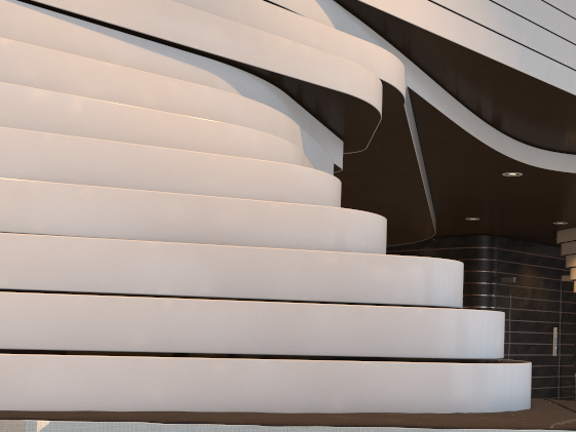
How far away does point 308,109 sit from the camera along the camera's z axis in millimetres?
4935

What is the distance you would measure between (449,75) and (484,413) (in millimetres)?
3615

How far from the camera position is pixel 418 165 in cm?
734

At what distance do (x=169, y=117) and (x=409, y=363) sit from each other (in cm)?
137

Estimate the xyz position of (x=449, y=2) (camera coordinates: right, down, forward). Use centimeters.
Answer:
(94, -124, 537)

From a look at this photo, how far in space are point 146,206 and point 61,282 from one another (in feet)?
1.30

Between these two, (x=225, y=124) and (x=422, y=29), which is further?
(x=422, y=29)

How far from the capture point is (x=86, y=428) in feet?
8.03

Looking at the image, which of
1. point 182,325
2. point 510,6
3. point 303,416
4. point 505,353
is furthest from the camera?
point 505,353

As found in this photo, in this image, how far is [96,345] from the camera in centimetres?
279

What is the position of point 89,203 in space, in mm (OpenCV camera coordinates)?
(-636, -35, 3018)

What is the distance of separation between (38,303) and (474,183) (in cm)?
687

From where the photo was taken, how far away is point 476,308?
1339cm

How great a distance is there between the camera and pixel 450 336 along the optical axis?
3.00 metres

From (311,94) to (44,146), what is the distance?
5.98 ft

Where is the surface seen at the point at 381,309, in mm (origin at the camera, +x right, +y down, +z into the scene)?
(308, 308, 2966)

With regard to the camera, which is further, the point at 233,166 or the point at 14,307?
the point at 233,166

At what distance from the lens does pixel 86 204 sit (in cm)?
301

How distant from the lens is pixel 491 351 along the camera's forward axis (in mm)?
3101

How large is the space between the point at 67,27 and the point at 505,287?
10857 millimetres

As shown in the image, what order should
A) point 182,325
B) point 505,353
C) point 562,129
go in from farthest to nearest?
point 505,353, point 562,129, point 182,325

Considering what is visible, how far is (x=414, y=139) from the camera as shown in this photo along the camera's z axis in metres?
6.52

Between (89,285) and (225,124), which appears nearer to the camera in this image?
(89,285)
